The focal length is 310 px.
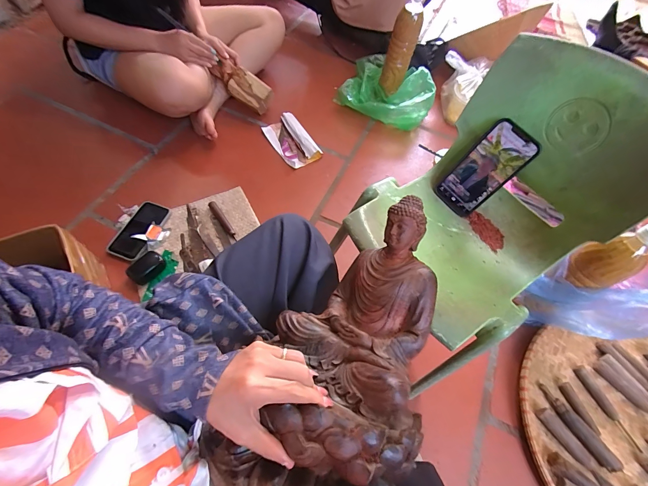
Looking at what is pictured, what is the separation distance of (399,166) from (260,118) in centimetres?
48.0

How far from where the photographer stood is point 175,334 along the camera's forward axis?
34.8cm

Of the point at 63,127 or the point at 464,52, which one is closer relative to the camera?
the point at 63,127

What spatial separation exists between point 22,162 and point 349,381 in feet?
3.235

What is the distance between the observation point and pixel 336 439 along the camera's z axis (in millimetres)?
281

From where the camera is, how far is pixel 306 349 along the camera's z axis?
0.383 m

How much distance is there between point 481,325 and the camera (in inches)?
17.22

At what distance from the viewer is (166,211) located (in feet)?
2.530

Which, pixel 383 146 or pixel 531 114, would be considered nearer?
pixel 531 114

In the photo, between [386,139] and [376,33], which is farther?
[376,33]

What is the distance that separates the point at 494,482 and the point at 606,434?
0.828 ft

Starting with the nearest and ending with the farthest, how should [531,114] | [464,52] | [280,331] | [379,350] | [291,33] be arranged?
1. [379,350]
2. [280,331]
3. [531,114]
4. [464,52]
5. [291,33]

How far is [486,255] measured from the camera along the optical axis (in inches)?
20.62

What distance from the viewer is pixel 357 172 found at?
91.4 cm

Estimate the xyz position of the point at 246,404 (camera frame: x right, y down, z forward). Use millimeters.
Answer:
(-68, 143, 275)

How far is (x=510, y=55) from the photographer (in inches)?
17.06

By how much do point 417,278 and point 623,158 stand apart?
30.5 centimetres

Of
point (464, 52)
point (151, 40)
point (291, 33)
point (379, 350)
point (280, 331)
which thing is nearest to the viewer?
point (379, 350)

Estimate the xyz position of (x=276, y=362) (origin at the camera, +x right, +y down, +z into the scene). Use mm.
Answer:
(-46, 114, 297)

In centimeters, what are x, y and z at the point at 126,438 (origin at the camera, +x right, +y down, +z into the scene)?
(-16.0, 15.9, 25.0)

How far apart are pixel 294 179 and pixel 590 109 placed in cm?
65.2

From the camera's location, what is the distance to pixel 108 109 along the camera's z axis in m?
0.901

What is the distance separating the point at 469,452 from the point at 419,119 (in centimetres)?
88.5
